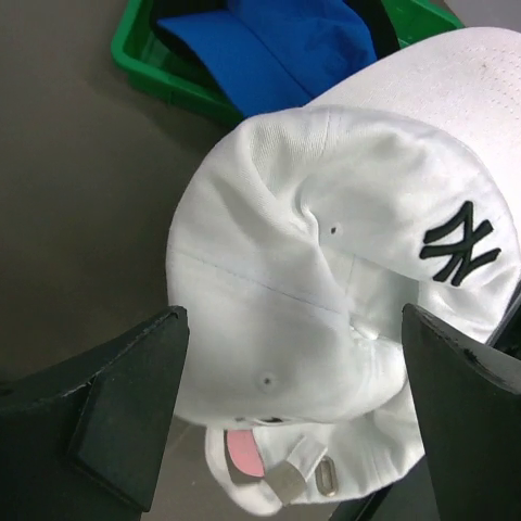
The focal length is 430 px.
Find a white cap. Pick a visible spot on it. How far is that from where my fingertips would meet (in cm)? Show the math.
Where the fingertips would meet: pixel (292, 315), depth ≈ 14.9 cm
White cap: pixel (355, 205), depth ≈ 18.1 cm
Ahead = object depth - fingertip depth = 18.1 - 14.9 = 3.2 cm
Right of the fingertips ≈ 2.7 cm
Down from the fingertips ≈ -4.3 cm
Total distance = √(ahead² + right² + down²) = √(3.2² + 2.7² + (-4.3)²) = 6.0 cm
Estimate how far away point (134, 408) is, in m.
0.102
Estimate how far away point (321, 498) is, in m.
0.234
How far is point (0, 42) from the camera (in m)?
0.426
